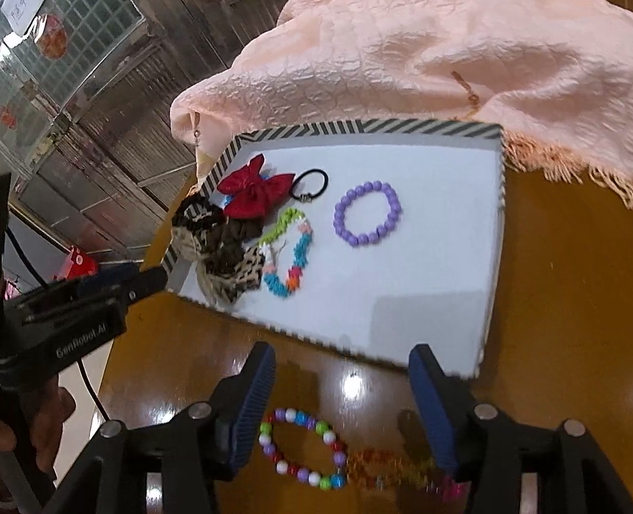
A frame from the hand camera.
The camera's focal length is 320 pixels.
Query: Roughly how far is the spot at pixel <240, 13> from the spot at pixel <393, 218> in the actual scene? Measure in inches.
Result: 23.5
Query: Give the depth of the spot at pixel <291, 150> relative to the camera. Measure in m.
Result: 0.385
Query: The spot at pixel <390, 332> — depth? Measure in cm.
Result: 22.6
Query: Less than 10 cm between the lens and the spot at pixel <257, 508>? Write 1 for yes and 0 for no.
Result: 0
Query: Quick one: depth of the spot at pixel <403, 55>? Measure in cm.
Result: 29.4
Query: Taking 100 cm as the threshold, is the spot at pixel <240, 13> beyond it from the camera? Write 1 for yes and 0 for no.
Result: 0
